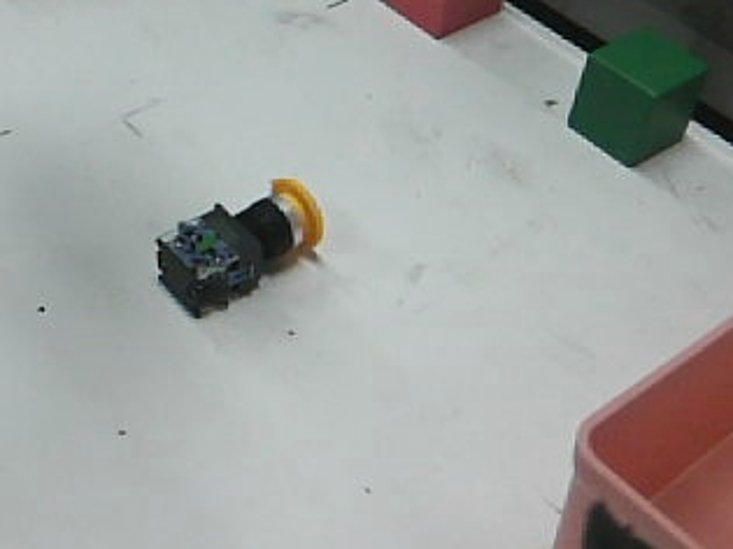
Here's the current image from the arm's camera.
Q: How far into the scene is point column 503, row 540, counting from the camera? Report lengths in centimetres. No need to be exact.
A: Estimated at 47 cm.
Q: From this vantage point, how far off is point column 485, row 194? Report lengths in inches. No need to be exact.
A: I'd say 25 in.
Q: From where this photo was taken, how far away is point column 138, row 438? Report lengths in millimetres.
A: Around 480 mm.
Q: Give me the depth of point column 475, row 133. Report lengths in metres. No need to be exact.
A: Roughly 0.66 m from the viewpoint.
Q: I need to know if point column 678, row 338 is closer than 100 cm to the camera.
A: yep
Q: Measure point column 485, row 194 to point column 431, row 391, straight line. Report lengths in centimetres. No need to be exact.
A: About 14 cm.
